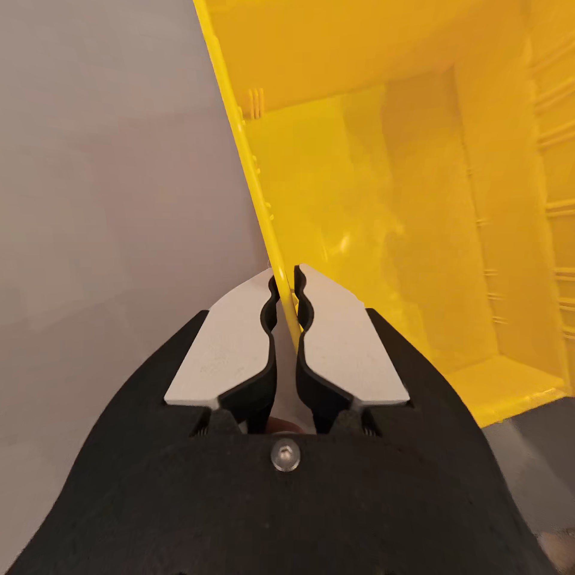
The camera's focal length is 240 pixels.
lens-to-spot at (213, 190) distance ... 22.1 cm
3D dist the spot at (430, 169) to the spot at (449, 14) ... 9.4 cm
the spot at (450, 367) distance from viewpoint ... 22.4 cm
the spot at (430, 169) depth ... 20.9 cm
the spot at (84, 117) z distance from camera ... 21.3 cm
